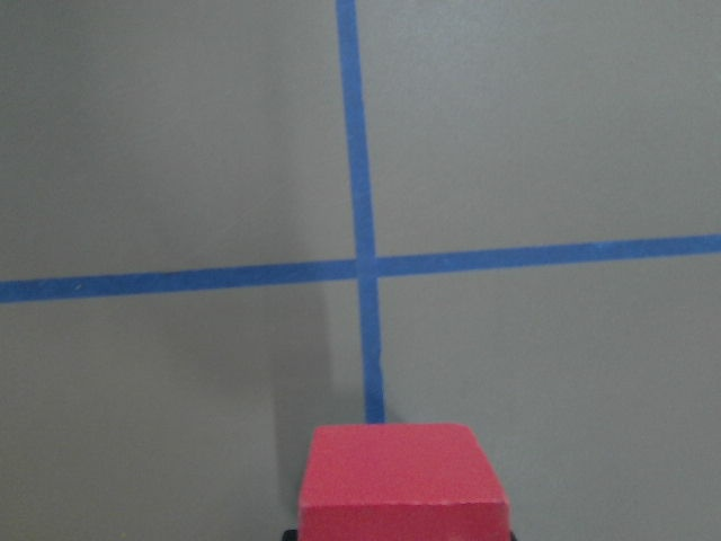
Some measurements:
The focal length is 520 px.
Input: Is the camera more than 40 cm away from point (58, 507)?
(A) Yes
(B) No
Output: B
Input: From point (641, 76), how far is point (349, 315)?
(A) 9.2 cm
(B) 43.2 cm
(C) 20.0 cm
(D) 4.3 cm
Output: C
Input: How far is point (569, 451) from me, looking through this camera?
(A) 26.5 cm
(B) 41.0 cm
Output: A
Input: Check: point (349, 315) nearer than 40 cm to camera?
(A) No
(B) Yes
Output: B
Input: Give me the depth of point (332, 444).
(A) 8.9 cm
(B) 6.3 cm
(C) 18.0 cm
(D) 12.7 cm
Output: C
